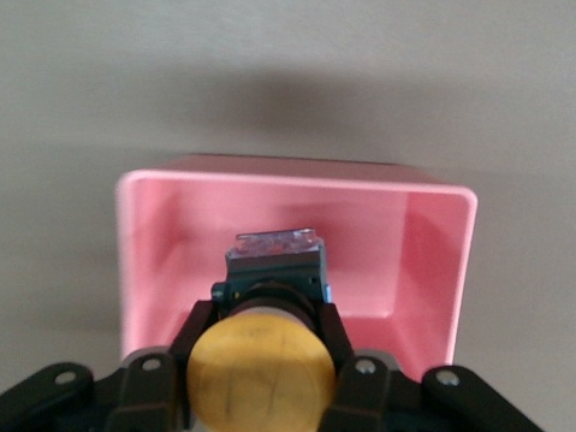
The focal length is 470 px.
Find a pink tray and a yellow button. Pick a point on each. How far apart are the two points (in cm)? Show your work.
Pink tray: at (395, 228), depth: about 26.4 cm
Yellow button: at (261, 372), depth: about 11.6 cm
Difference across the image: about 6.5 cm
Depth difference = 26.4 - 11.6 = 14.8 cm
Total distance = sqrt(difference across the image^2 + depth difference^2) = sqrt(6.5^2 + 14.8^2) = 16.2 cm
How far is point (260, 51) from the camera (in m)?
0.241
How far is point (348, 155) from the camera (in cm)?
25.5
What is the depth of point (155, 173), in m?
0.182
